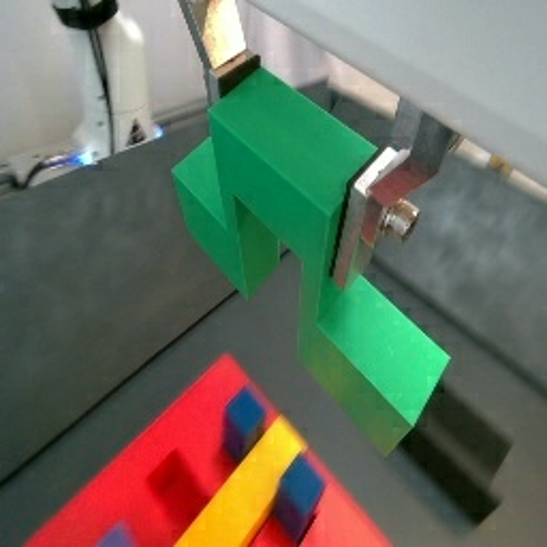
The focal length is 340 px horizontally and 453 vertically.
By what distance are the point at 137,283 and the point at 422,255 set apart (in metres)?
0.482

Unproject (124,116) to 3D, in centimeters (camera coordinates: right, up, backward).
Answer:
(-24.8, 20.9, -58.0)

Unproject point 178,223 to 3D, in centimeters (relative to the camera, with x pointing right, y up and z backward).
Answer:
(-13.0, 5.8, -49.2)

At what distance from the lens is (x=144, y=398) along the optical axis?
42.7cm

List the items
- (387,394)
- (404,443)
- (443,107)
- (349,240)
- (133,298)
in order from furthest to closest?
(133,298) → (404,443) → (387,394) → (349,240) → (443,107)

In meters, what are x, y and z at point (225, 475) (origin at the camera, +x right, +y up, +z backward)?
(-0.041, -0.148, -0.330)

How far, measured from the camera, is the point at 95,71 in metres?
0.532

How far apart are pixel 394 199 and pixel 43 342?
0.413 m

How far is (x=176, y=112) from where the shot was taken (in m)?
0.908

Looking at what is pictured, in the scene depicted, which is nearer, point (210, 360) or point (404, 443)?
point (404, 443)

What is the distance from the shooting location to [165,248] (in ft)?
1.568

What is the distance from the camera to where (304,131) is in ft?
0.418

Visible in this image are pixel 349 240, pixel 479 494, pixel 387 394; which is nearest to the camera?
pixel 349 240

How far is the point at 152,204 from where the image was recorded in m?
0.469

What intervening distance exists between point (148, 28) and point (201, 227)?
2.552 ft

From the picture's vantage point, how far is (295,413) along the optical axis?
0.440 meters

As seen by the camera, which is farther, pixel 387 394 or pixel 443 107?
pixel 387 394

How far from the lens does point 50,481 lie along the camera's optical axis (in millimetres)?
358

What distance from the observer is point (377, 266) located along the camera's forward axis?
636 mm

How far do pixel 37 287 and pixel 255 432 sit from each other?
27.8 centimetres

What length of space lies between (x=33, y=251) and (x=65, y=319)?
0.068 meters

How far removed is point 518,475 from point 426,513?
143 mm

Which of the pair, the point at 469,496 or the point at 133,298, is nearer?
the point at 469,496
